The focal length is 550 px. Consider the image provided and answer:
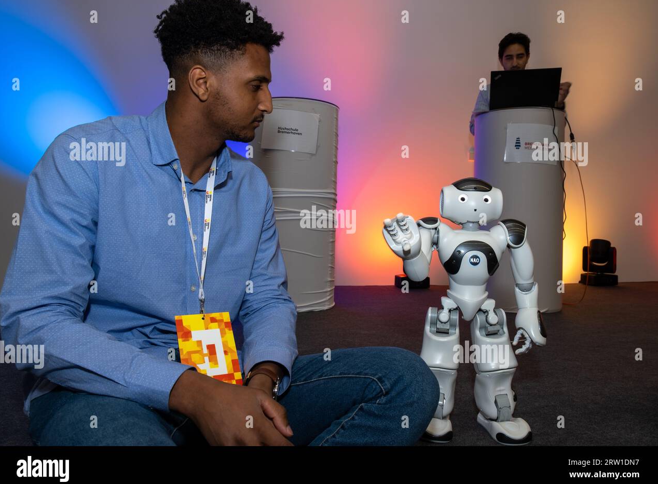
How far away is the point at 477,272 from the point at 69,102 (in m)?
3.30

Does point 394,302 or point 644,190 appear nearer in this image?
point 394,302

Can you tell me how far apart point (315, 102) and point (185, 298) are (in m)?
2.46

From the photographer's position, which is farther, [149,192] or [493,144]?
[493,144]

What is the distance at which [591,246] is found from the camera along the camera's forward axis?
4.92m

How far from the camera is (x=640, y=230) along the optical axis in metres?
5.19

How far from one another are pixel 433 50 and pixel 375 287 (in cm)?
216

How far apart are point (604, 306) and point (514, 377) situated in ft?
6.56

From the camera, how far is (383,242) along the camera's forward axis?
4.89 meters

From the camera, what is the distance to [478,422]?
1818 millimetres

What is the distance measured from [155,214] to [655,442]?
5.16 feet

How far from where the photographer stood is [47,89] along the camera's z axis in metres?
3.70

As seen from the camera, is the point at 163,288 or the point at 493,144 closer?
the point at 163,288

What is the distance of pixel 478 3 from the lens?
4.82 metres

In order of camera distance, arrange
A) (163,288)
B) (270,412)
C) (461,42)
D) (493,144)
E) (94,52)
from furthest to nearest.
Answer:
(461,42)
(94,52)
(493,144)
(163,288)
(270,412)

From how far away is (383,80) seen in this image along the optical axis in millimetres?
4792

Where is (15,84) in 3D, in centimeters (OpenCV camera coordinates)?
(-205, -103, 357)

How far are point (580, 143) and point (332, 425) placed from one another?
15.7 ft

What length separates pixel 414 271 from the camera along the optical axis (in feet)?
5.26

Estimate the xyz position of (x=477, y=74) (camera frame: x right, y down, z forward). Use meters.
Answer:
(1.32, -1.49, 4.87)

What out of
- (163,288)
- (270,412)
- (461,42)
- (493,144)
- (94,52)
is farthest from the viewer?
(461,42)

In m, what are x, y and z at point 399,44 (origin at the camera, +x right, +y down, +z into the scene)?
(0.62, -1.72, 4.77)

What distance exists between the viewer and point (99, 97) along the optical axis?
406 cm
